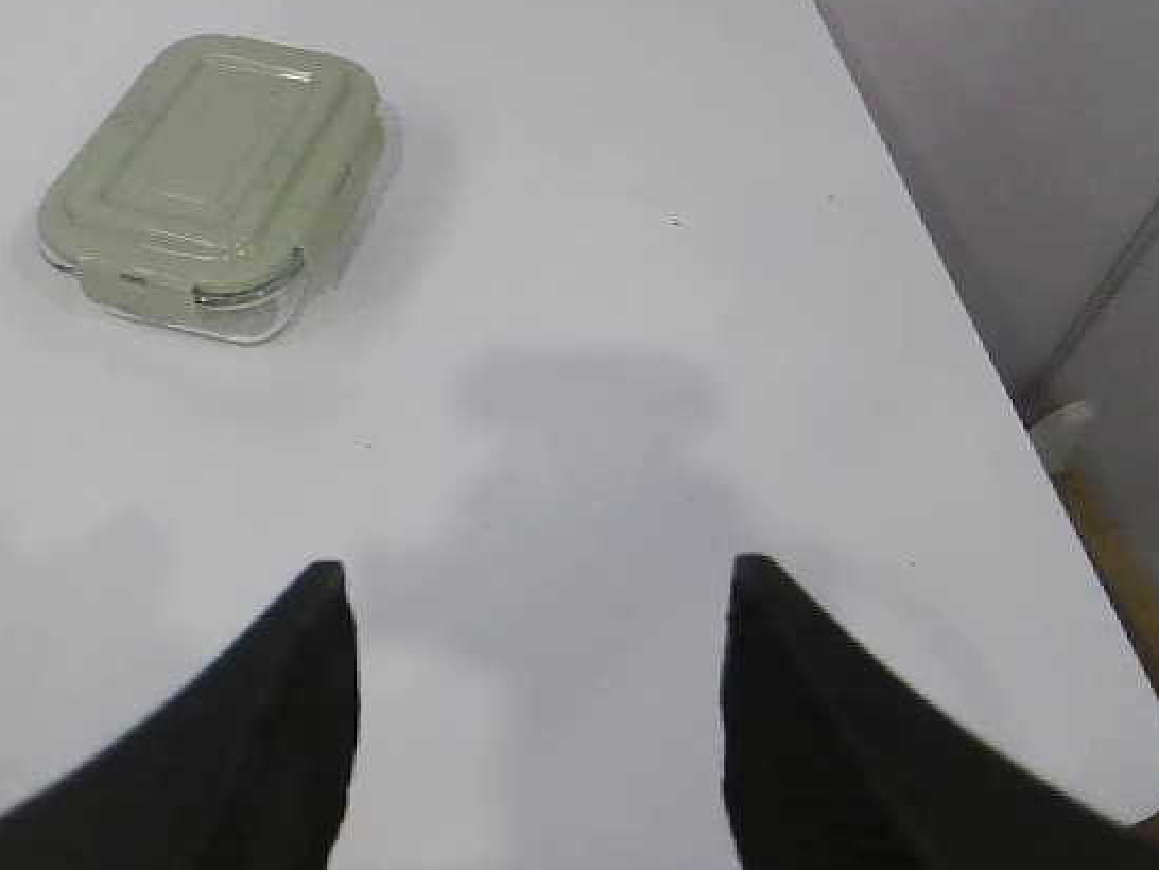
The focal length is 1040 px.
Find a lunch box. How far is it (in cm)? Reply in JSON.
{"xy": [213, 177], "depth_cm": 39.8}
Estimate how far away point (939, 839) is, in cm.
6.8
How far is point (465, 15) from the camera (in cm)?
56.6
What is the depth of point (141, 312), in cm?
39.8
